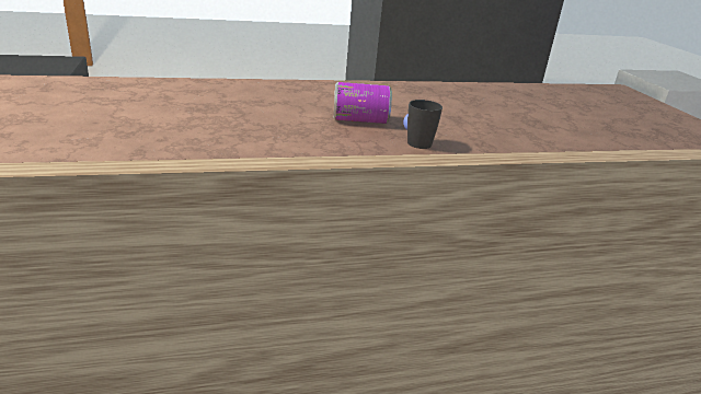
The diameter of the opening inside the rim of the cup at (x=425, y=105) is 56 mm.
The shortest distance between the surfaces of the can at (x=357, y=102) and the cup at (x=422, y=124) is 57 mm.
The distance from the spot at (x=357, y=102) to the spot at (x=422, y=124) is 146 mm.
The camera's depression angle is 28 degrees.
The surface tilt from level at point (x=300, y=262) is 90 degrees.
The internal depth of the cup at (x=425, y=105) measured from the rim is 73 mm.
